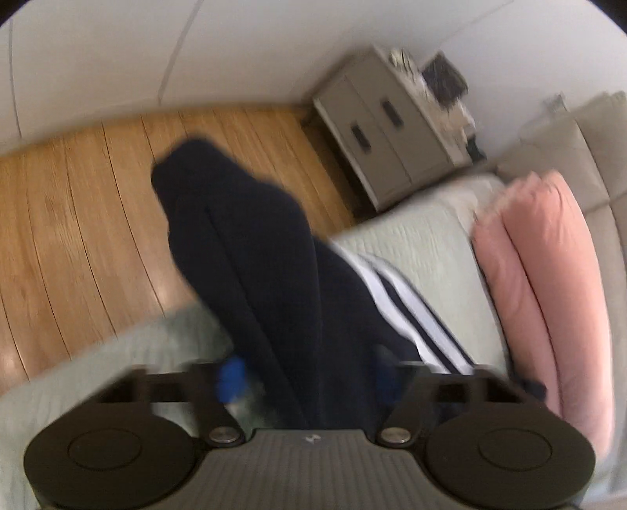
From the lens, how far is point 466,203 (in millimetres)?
428

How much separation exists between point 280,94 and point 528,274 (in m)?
0.96

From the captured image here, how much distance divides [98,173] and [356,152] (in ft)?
2.73

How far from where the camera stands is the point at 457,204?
1.331ft

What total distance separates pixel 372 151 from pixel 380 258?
31.90 inches

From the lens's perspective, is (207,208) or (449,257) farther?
(449,257)

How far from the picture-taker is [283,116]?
40.59 inches

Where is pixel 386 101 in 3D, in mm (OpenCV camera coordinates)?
(248, -576, 792)

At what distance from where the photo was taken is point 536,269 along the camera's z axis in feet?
1.07

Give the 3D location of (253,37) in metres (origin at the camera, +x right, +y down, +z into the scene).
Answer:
(-0.145, -0.638, 0.562)

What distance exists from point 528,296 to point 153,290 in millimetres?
755

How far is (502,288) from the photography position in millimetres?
363

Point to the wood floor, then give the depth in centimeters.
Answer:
(78, 219), 55.5 centimeters

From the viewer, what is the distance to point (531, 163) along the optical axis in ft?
2.05

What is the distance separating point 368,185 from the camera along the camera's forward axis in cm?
99.6

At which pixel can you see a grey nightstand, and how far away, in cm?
(384, 141), 87.2 cm

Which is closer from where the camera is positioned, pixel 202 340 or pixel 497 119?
pixel 202 340

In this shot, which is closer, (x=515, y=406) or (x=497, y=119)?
(x=515, y=406)

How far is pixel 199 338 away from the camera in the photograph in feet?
0.51
